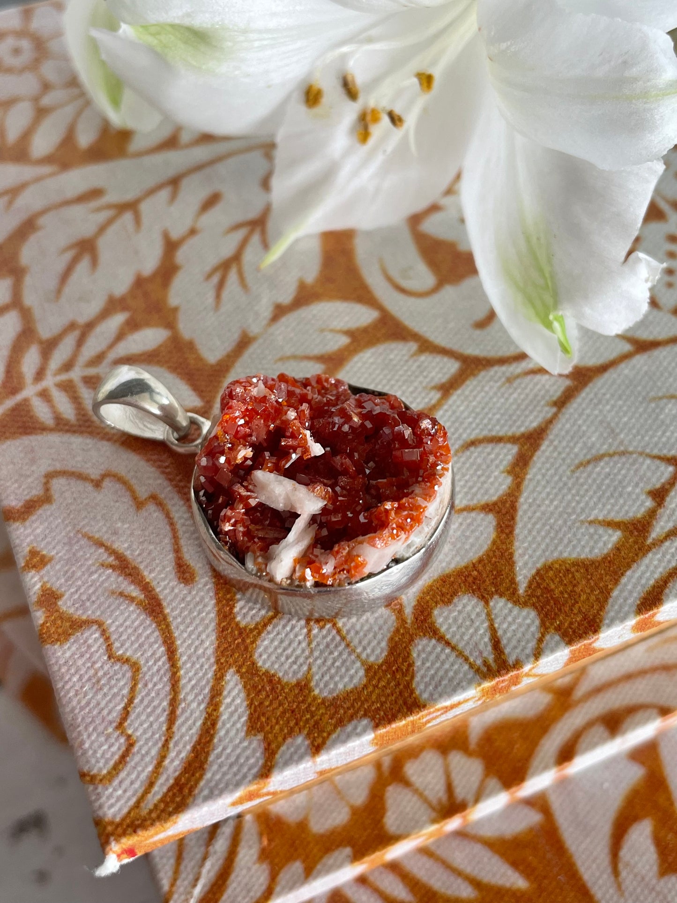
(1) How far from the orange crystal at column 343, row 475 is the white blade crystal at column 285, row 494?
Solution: 0.6 cm
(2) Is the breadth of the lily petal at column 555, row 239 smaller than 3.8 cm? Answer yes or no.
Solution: yes
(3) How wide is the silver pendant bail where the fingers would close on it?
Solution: 0.6 cm
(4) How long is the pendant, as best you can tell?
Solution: 3.3 cm
